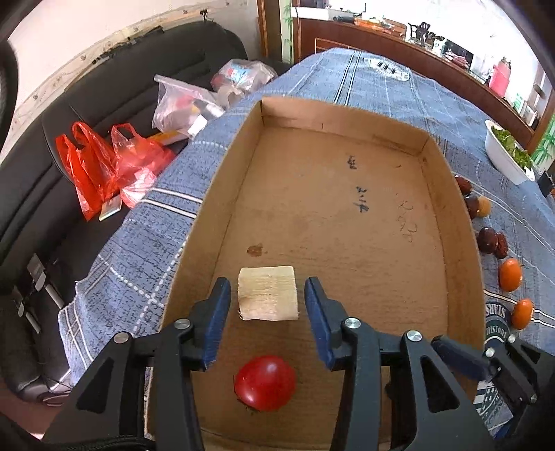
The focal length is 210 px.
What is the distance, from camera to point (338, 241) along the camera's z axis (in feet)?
0.491

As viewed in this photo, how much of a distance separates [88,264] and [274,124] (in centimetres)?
72.5

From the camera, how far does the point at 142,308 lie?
11.8 centimetres

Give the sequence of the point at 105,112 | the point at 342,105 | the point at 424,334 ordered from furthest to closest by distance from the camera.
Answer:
the point at 105,112 > the point at 342,105 > the point at 424,334

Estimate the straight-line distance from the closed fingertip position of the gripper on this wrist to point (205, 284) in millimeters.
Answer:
40

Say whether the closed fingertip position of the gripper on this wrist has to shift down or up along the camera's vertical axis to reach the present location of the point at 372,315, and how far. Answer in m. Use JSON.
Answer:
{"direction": "down", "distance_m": 0.024}

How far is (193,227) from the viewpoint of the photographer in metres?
0.119

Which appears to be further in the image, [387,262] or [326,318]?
[387,262]

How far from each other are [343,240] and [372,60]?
0.524 meters

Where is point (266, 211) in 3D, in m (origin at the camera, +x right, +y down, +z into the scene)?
(0.000, -0.013, 0.166)

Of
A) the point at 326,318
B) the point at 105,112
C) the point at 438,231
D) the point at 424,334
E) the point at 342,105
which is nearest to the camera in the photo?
the point at 326,318

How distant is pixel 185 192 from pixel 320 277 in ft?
0.425

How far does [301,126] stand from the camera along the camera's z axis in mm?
218

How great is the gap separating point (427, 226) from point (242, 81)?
2.612ft

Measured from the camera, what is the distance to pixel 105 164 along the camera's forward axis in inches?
23.75

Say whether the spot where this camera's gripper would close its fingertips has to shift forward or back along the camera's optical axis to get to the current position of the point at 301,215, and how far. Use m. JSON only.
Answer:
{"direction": "forward", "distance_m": 0.031}

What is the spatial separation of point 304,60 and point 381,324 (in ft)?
1.668

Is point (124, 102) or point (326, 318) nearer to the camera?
point (326, 318)

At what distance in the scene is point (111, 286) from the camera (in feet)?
0.421

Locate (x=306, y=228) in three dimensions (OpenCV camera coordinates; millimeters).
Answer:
(29, 1, 156)

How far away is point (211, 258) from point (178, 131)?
26.93 inches

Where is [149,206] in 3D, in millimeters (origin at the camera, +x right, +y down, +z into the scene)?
(-104, -19, 170)

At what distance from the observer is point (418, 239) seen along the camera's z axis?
148 millimetres

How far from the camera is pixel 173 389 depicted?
4.4 cm

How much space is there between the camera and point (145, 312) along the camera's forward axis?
117 mm

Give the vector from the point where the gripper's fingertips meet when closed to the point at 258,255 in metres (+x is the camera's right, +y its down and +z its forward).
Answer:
(-0.005, -0.016, 0.017)
